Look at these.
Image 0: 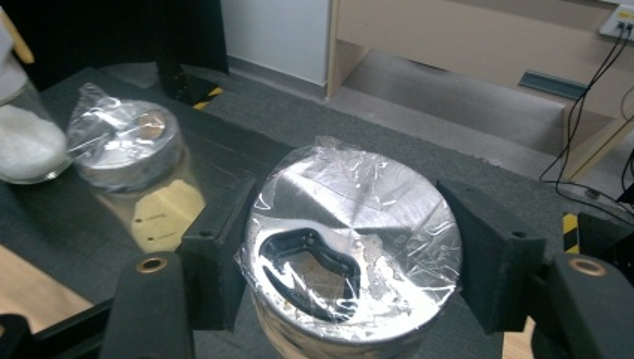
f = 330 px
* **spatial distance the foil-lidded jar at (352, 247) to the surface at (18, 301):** 0.58 m.
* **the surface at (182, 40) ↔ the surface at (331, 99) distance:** 0.84 m.
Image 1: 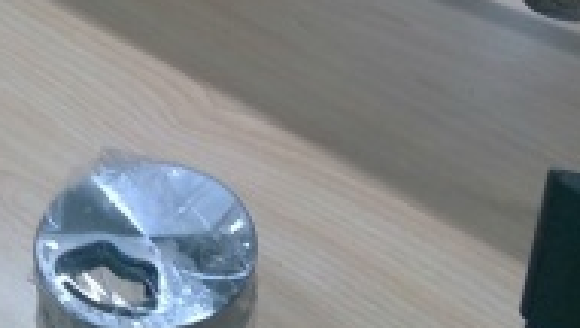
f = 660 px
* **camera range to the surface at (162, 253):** 0.17 m.
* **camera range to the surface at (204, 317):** 0.16 m.
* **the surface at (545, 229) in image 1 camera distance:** 0.10 m.
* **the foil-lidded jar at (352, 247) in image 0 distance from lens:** 0.08 m.
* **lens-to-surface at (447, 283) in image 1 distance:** 0.33 m.
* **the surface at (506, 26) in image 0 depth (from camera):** 1.15 m.
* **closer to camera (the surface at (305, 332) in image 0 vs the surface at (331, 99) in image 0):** The surface at (305, 332) in image 0.
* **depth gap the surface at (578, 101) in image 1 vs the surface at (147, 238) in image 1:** 0.28 m.
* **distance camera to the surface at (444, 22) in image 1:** 0.50 m.
